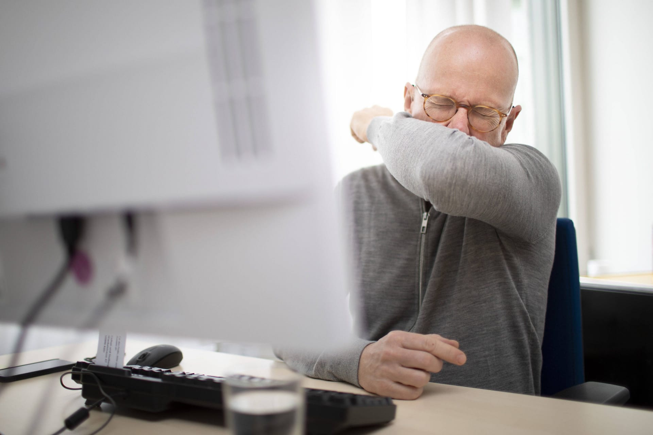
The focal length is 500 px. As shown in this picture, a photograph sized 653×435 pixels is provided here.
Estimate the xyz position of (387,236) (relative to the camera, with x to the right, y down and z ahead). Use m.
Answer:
(0.14, 0.04, 1.14)

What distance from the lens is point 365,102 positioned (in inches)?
78.3

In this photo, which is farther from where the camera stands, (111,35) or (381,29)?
(381,29)

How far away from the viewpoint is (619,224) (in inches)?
106

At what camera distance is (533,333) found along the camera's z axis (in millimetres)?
1021

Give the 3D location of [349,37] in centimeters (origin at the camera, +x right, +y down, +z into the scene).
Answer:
(9, -69, 193)

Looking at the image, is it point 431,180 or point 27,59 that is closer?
point 27,59

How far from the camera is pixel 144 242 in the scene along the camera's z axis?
1.06 ft

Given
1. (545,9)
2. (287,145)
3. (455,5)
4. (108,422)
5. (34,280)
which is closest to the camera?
(287,145)

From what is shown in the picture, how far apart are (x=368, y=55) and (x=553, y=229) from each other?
1187 millimetres

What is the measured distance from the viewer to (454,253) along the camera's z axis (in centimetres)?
108

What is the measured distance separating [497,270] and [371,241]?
28cm

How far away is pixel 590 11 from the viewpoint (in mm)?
2779

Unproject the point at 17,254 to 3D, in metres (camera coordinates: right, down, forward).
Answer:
(-0.22, 0.03, 0.35)

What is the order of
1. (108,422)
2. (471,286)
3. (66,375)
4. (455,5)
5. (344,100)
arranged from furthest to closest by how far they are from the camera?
(455,5), (344,100), (471,286), (66,375), (108,422)

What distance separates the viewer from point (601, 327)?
134cm

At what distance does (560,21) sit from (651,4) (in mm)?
457

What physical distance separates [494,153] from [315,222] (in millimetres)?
635

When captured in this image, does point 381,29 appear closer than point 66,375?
No

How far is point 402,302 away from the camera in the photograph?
1.10 meters

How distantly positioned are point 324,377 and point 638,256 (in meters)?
2.41

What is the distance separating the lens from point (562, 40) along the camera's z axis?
2.81 metres

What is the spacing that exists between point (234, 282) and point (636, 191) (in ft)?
9.26
